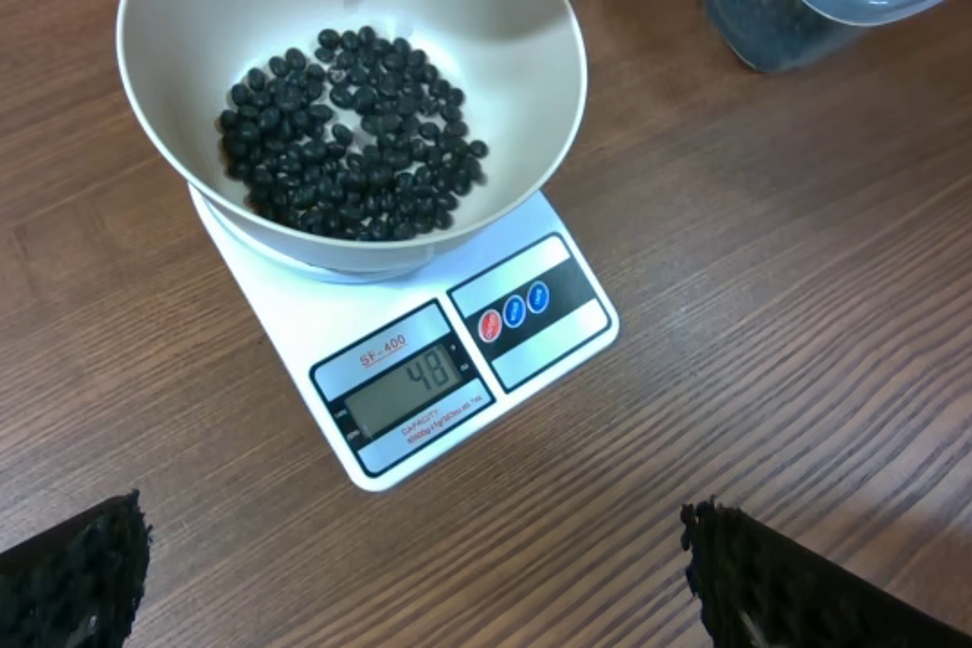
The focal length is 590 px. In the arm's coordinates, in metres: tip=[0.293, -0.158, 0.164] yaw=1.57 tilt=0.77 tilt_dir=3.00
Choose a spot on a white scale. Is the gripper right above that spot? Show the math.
White scale: at (423, 350)
Where the gripper would land: (376, 517)
Offset right in the image ≈ 0.018 m
Offset up in the image ≈ 0.073 m
Image right, in the arm's axes = (cos(yaw), sin(yaw)) = (cos(1.57), sin(1.57)) = (0.001, 1.000)
Image up, in the arm's axes = (-sin(yaw), cos(yaw)) = (-1.000, 0.001)
Move = offset right * image right + offset up * image up = 0.018 * (0.001, 1.000) + 0.073 * (-1.000, 0.001) = (-0.073, 0.018) m
New position = tip + move = (0.293, -0.158) + (-0.073, 0.018) = (0.220, -0.140) m
Distance to move = sqrt((-0.073)^2 + 0.018^2) = 0.075 m
Lined up (within 0.02 m)? 0.075 >= 0.02, so no
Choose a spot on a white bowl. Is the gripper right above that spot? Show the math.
White bowl: at (499, 44)
Where the gripper would land: (376, 517)
Offset right in the image ≈ 0.045 m
Offset up in the image ≈ 0.205 m
Image right, in the arm's axes = (cos(yaw), sin(yaw)) = (cos(1.57), sin(1.57)) = (0.001, 1.000)
Image up, in the arm's axes = (-sin(yaw), cos(yaw)) = (-1.000, 0.001)
Move = offset right * image right + offset up * image up = 0.045 * (0.001, 1.000) + 0.205 * (-1.000, 0.001) = (-0.205, 0.045) m
New position = tip + move = (0.293, -0.158) + (-0.205, 0.045) = (0.088, -0.113) m
Distance to move = sqrt((-0.205)^2 + 0.045^2) = 0.210 m
Lined up (within 0.02 m)? 0.210 >= 0.02, so no
